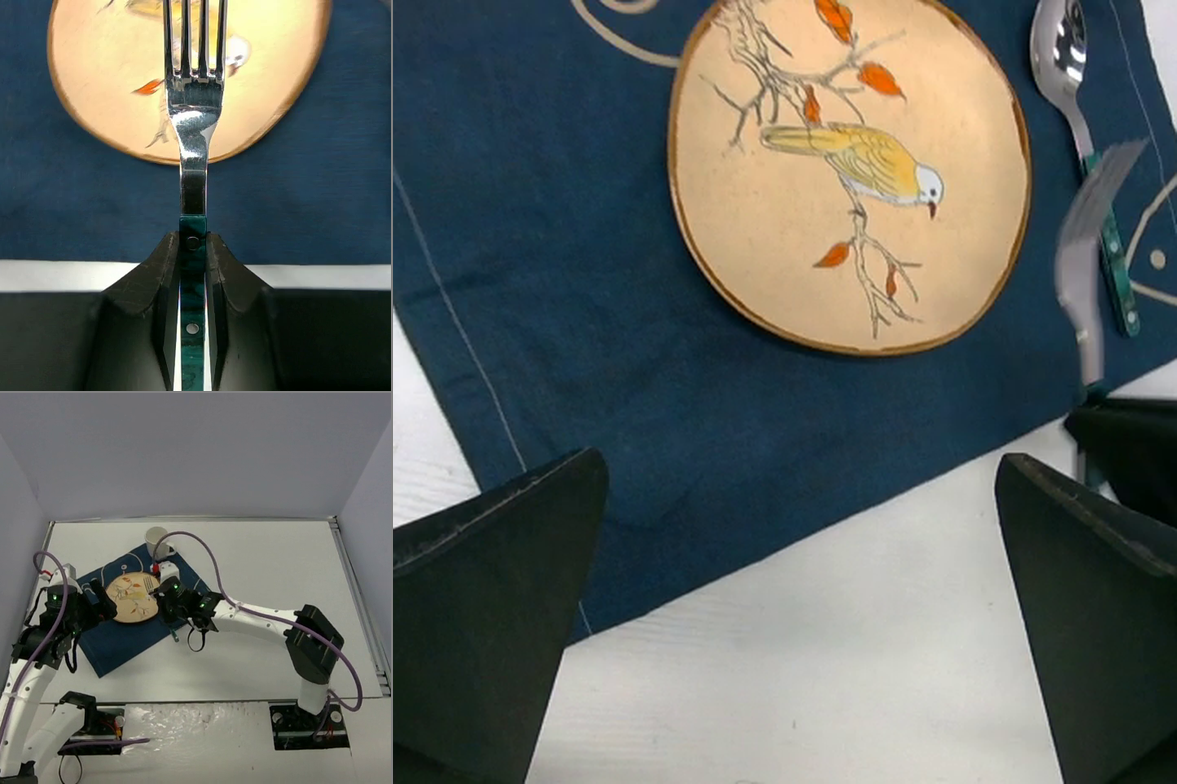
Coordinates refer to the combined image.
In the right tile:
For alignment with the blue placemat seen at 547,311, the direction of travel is left.
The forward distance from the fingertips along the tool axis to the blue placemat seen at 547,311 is 13.9cm.
